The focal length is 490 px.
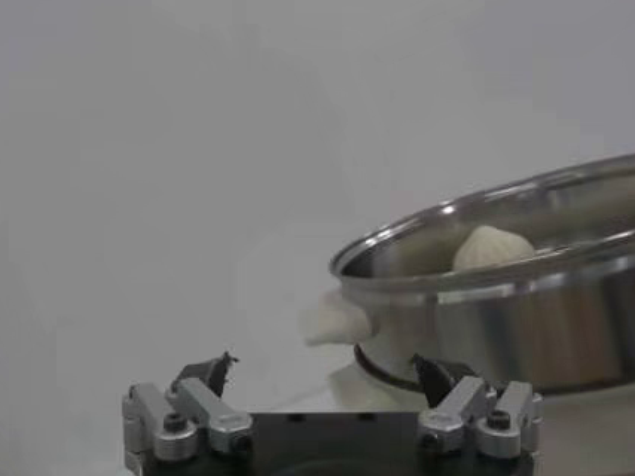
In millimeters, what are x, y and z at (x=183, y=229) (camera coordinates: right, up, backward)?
(-174, 10, -629)

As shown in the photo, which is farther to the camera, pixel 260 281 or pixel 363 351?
pixel 260 281

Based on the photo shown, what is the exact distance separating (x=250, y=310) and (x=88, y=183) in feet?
0.86

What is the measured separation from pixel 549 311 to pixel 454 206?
0.776 feet

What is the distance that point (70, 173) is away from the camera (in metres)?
0.58

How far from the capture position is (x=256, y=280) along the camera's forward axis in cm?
66.1

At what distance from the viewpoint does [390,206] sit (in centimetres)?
70.4

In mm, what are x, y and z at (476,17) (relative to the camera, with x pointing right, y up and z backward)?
(224, 311, -706)

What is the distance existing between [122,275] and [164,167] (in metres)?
0.15

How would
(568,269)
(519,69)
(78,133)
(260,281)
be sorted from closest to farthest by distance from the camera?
(568,269)
(78,133)
(260,281)
(519,69)

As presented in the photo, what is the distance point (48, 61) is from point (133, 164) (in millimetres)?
150

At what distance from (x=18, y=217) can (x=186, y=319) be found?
9.39 inches

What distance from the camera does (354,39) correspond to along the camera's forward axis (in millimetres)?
663

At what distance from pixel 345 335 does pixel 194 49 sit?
1.446ft

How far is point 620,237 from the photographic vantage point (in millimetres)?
248

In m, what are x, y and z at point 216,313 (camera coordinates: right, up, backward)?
(-0.136, -0.101, -0.651)

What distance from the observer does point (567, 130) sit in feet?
2.53

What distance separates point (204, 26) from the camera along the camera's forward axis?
2.002 feet

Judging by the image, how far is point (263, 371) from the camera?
0.68 m

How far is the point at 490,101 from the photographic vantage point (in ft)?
2.39

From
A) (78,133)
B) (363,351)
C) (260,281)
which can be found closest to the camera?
(363,351)

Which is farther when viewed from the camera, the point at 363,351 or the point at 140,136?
the point at 140,136

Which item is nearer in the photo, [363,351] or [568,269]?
[568,269]
